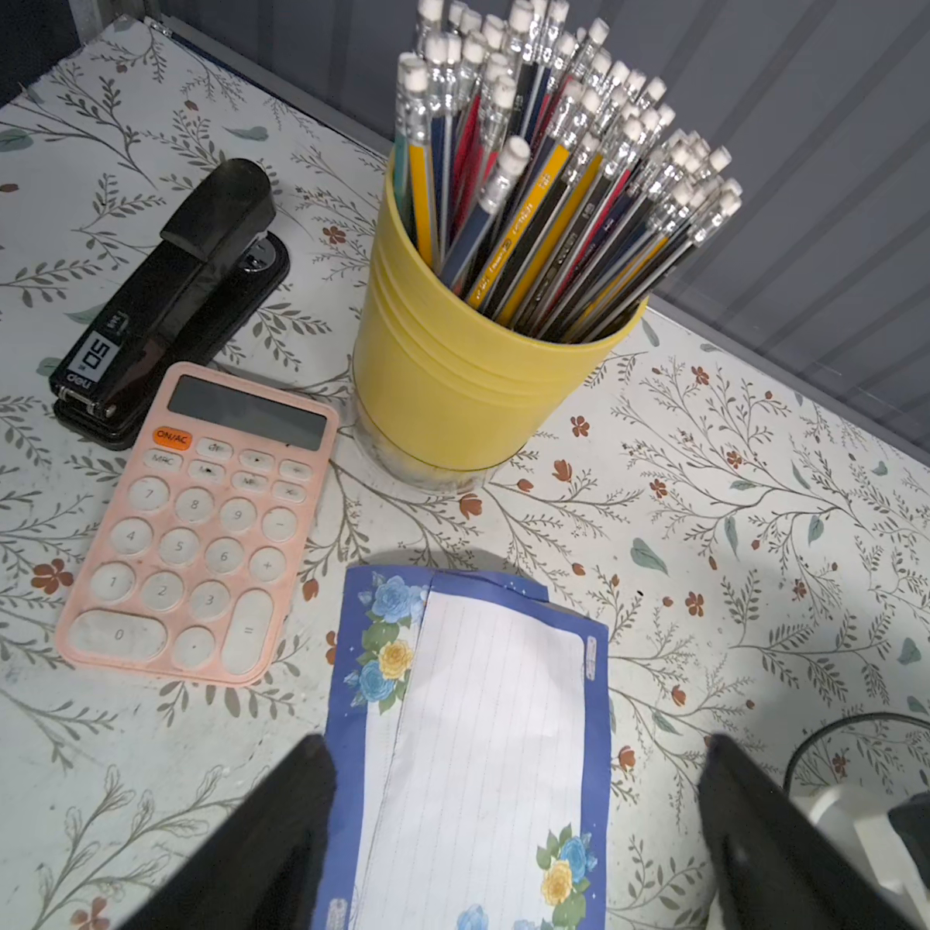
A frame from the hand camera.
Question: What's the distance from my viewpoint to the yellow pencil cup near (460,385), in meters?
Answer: 0.206 m

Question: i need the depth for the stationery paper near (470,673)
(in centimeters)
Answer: 27.4 cm

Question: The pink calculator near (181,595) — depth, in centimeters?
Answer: 23.5 cm

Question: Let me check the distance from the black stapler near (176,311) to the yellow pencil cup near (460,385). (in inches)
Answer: 6.1 in

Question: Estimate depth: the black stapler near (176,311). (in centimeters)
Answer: 25.4 cm

